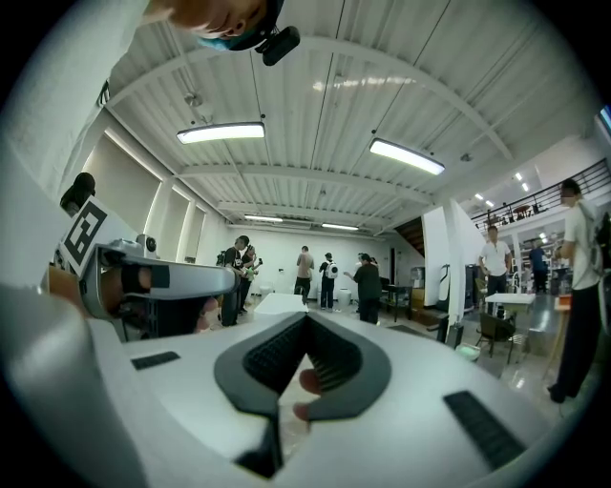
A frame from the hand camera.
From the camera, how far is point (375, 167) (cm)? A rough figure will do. 196 cm
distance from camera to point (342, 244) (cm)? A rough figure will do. 433 cm
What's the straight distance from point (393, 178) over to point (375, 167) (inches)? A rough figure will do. 18 in
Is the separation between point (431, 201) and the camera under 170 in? Yes
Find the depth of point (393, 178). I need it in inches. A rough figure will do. 84 in
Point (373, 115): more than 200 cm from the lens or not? No
